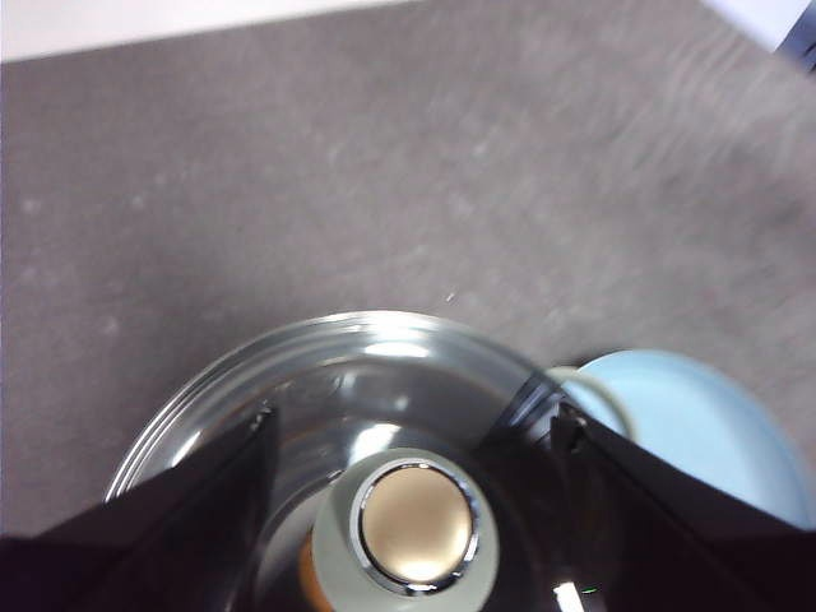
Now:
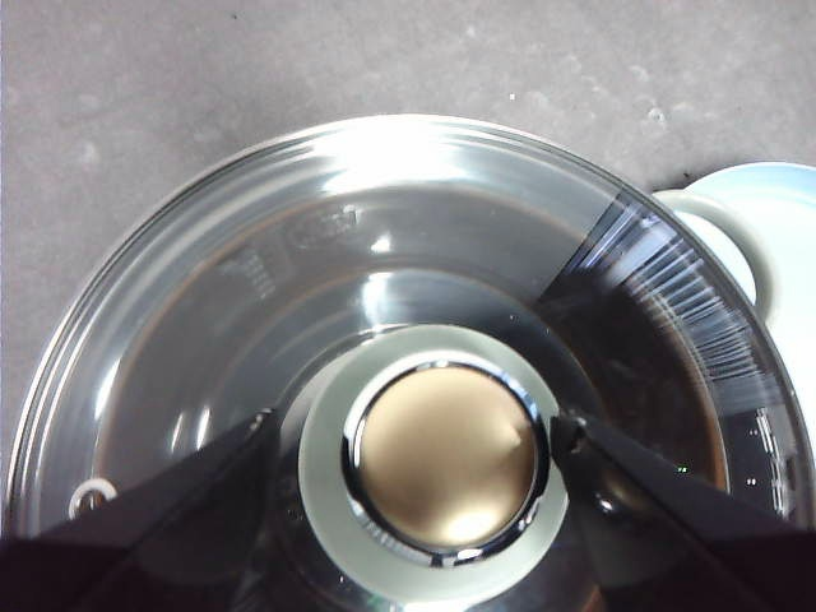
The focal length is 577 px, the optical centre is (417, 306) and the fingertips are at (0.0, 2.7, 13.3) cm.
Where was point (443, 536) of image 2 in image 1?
[412, 574]
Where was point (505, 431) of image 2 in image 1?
[454, 513]
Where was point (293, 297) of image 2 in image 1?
[293, 437]
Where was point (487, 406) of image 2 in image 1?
[444, 494]
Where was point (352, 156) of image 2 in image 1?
[343, 338]
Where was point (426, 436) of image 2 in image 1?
[405, 509]
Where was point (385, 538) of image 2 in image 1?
[376, 575]
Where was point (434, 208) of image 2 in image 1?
[399, 376]
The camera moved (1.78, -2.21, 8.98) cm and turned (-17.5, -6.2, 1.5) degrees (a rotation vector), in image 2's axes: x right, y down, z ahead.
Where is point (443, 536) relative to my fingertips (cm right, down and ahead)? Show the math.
Match in image 1: (412, 574)
Lens distortion: small
Without the rotation = (412, 574) rotated by (17.5, 6.2, -1.5) degrees = (477, 381)
Parallax in y = 381 - 536 = -155 px
Pixels from centre = 381 - 306 = 75 px
Depth = (focal length · move down - pixels from centre · move ahead) / parallax = (577 · (-2.21) - 75 · 8.98) / (-155) = (-1275.17 - 673.5) / (-155) = -1948.67 / (-155) = 12.6 cm
Right of the camera = (x - centre x) · depth / focal length = (443 - 417) · 12.6 / 577 = 0.6 cm
Down from the camera = (y - centre y) · depth / focal length = (536 - 306) · 12.6 / 577 = 5.0 cm
Offset = (right, down, depth) - fingertips = (0.6, 5.0, 12.6) - (0.0, 2.7, 13.3) = (0.6, 2.3, -0.7) cm
Between the fingers? no
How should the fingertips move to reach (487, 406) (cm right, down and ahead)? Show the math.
Match in image 1: (444, 494)
Lens distortion: small
Without the rotation = (444, 494) rotated by (17.5, 6.2, -1.5) degrees = (507, 311)
Parallax in y = 311 - 406 = -95 px
Pixels from centre = 311 - 306 = 5 px
Depth = (focal length · move down - pixels from centre · move ahead) / parallax = (577 · (-2.21) - 5 · 8.98) / (-95) = (-1275.17 - 44.9) / (-95) = -1320.07 / (-95) = 13.9 cm
Right of the camera = (x - centre x) · depth / focal length = (487 - 417) · 13.9 / 577 = 1.7 cm
Down from the camera = (y - centre y) · depth / focal length = (406 - 306) · 13.9 / 577 = 2.4 cm
Offset = (right, down, depth) - fingertips = (1.7, 2.4, 13.9) - (0.0, 2.7, 13.3) = (1.7, -0.3, 0.6) cm
Between the fingers? maybe
